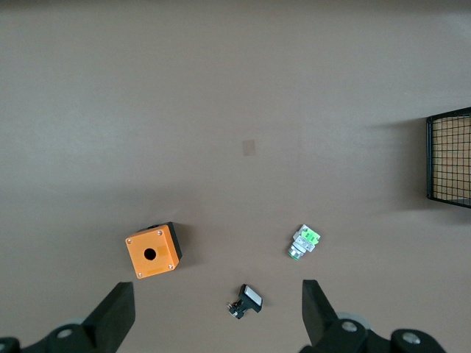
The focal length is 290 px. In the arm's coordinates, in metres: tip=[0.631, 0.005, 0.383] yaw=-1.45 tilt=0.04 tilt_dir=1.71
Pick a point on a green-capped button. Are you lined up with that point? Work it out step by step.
Green-capped button: pixel (304, 240)
Spot straight below the gripper: (239, 193)
Gap right in the image ~ 0.119 m
Gap up in the image ~ -0.086 m
Image right, in the arm's axes = (cos(yaw), sin(yaw)) = (cos(-1.45), sin(-1.45)) = (0.121, -0.993)
Image up, in the arm's axes = (-sin(yaw), cos(yaw)) = (0.993, 0.121)
Move = gap right * image right + gap up * image up = 0.119 * (0.121, -0.993) + (-0.086) * (0.993, 0.121) = (-0.071, -0.129) m
New position = tip + move = (0.631, 0.005) + (-0.071, -0.129) = (0.560, -0.124) m
Length of the move = sqrt((-0.071)**2 + (-0.129)**2) = 0.147 m
Lined up (within 0.02 m)? 0.147 >= 0.02, so no
